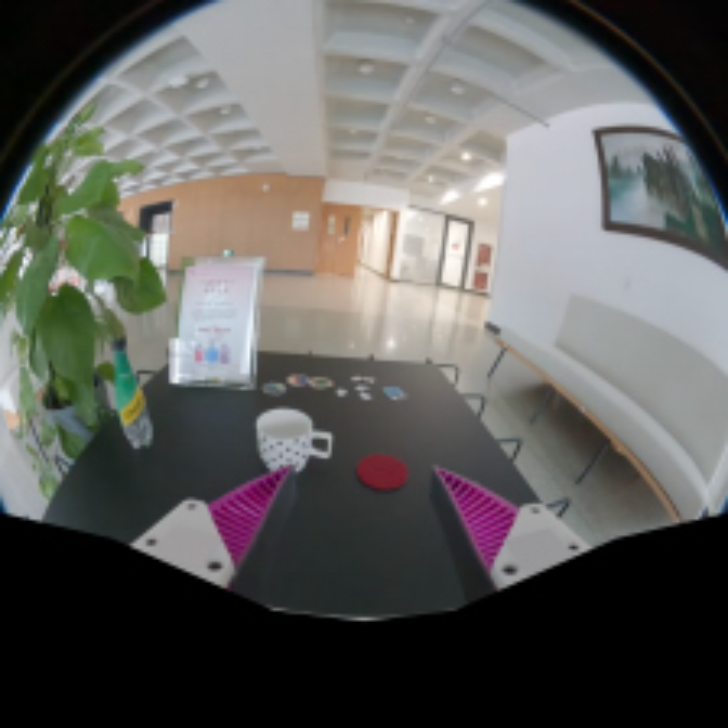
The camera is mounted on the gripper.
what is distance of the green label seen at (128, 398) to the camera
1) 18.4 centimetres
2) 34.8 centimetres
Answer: 2
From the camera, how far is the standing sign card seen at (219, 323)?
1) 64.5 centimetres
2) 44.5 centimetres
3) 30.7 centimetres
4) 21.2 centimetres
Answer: 1
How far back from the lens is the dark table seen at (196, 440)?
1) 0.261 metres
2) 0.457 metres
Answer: 2
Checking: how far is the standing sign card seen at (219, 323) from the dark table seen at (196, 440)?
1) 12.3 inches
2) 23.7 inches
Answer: 1
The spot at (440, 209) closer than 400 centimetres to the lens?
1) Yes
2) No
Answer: 2
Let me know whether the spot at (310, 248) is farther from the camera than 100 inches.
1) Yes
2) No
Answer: 1
